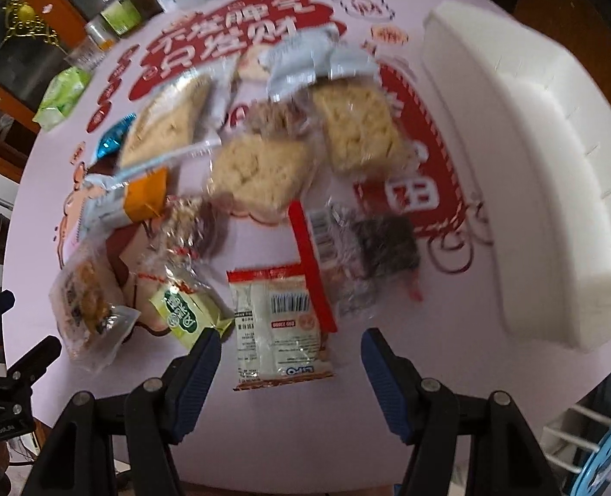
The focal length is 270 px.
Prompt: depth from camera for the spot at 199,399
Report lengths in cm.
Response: 7.7cm

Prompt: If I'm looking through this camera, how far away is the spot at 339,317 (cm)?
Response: 17.6cm

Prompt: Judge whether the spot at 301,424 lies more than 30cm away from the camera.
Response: No

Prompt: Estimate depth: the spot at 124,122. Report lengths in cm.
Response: 24.2cm

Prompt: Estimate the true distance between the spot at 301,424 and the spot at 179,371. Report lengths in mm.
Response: 124mm

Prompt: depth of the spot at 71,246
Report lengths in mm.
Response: 227mm

